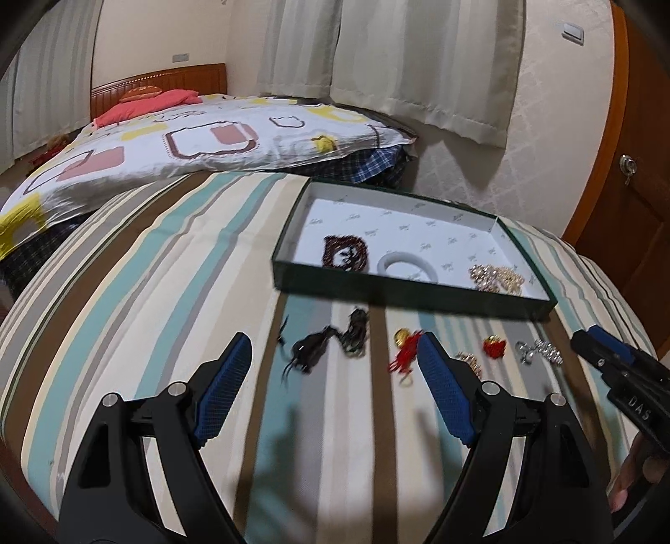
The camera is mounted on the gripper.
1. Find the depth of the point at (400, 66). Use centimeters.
72.9 centimeters.
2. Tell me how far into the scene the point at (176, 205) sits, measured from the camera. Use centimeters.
I'd say 33.8 centimeters.
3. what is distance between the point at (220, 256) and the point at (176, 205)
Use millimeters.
It comes to 168 millimeters.
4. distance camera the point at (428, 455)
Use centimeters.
Roughly 13.3 centimeters from the viewpoint.
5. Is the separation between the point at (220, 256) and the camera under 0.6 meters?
yes
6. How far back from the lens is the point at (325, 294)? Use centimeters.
That's 23.5 centimeters.
